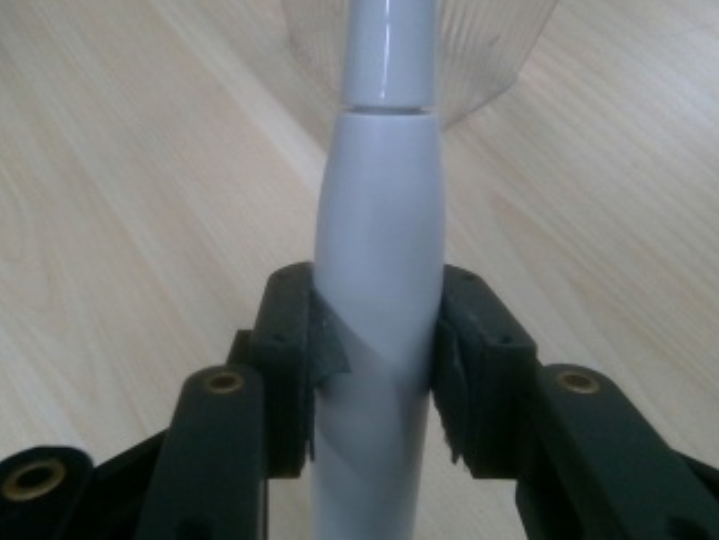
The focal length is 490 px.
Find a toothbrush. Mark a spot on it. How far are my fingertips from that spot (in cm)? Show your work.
Where the fingertips would meet: at (363, 297), depth ~ 11.2 cm
Toothbrush: at (378, 270), depth ~ 8.3 cm
Forward = object depth - fingertip depth = 8.3 - 11.2 = -2.9 cm
Right of the fingertips ~ 0.0 cm
Down from the fingertips ~ -0.6 cm
Total distance = sqrt(forward**2 + right**2 + down**2) = sqrt((-2.9)**2 + 0.0**2 + (-0.6)**2) = 3.0 cm
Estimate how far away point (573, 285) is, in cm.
21.3
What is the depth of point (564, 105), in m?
0.25
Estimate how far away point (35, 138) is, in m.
0.25
